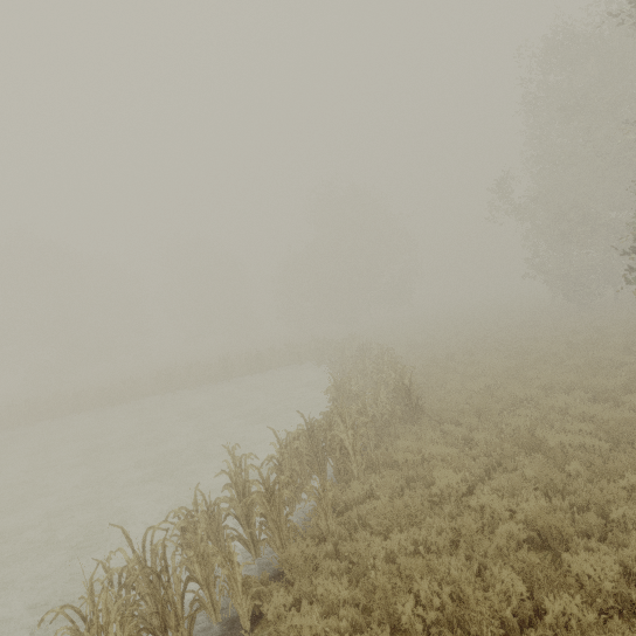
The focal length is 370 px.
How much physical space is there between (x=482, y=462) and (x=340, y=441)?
3.41 metres

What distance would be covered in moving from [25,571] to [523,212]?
28.3 meters

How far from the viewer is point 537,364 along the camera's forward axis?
50.2 ft

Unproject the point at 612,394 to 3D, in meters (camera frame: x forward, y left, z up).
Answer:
(10.86, -8.31, -2.18)

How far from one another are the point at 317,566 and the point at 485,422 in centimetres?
627

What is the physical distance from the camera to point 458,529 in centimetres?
671

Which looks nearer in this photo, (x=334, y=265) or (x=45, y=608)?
(x=45, y=608)

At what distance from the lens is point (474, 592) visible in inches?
199

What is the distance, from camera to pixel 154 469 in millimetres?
14030

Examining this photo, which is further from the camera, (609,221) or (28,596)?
(609,221)

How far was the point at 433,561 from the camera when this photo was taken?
18.5 feet

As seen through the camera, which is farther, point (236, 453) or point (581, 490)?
point (236, 453)

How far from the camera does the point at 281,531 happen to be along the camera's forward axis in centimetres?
669

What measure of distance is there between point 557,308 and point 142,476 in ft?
109

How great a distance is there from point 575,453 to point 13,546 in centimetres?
1448

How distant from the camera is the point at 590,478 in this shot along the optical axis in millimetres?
7200

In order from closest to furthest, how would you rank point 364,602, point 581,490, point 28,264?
point 364,602
point 581,490
point 28,264

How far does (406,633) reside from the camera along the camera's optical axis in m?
5.04

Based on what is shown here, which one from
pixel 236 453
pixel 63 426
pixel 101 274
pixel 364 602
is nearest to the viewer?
pixel 364 602
